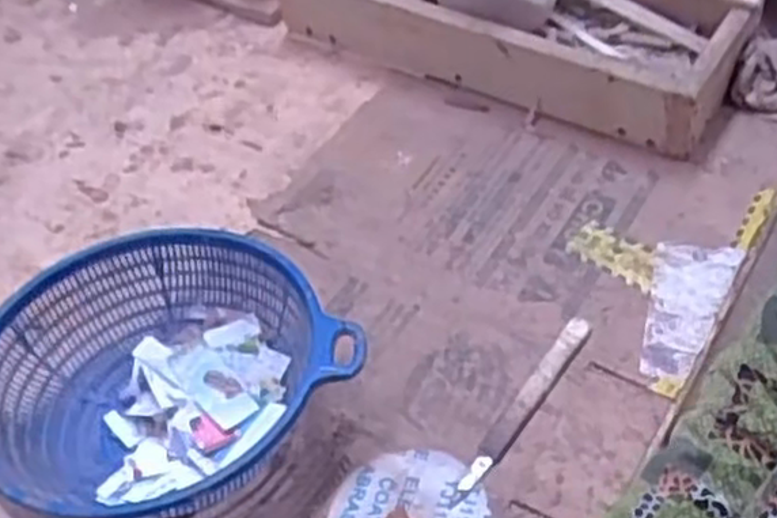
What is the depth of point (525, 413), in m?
0.75
